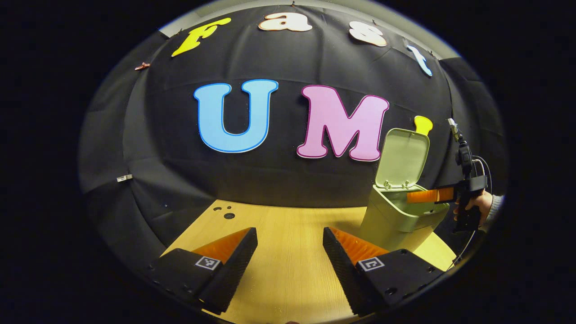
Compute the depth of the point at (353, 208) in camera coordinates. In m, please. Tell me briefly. Seen from the camera, the point at (353, 208) lies at a depth of 0.659 metres.
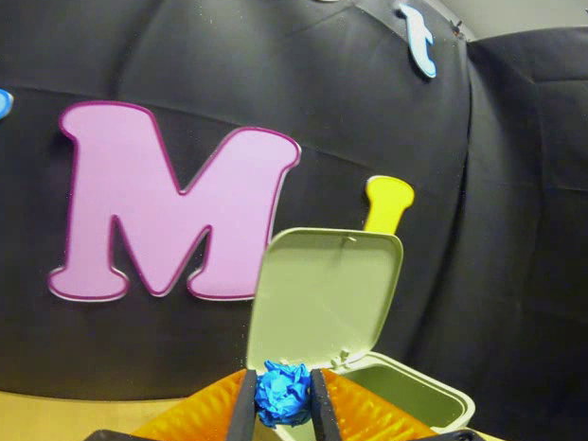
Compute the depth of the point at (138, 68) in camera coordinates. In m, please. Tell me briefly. Seen from the camera, the point at (138, 68) lies at a depth of 0.323 metres.
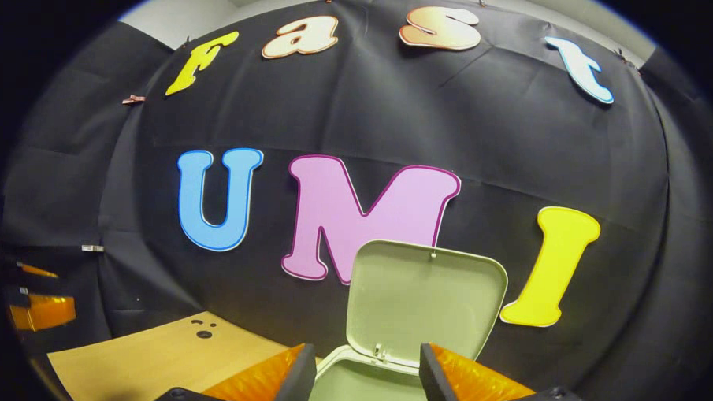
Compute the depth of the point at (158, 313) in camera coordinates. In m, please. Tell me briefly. Seen from the camera, the point at (158, 313) lies at a depth of 0.678 metres.
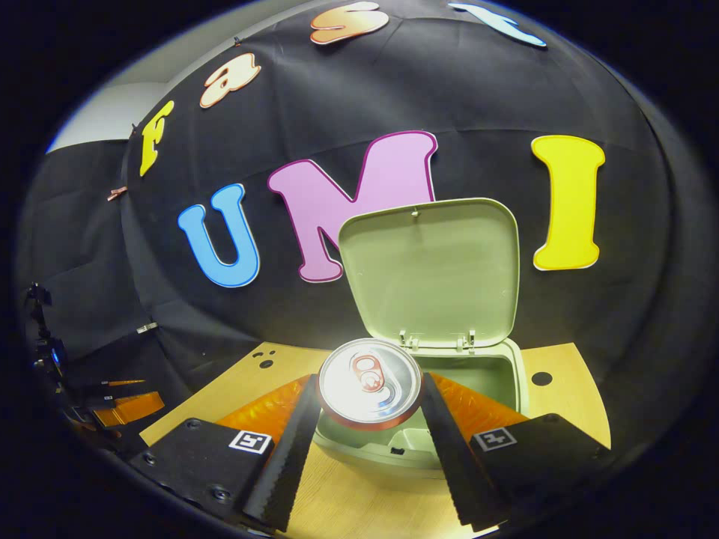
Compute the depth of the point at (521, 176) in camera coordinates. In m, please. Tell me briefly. Seen from the camera, the point at (521, 176) lies at a depth of 0.299 metres.
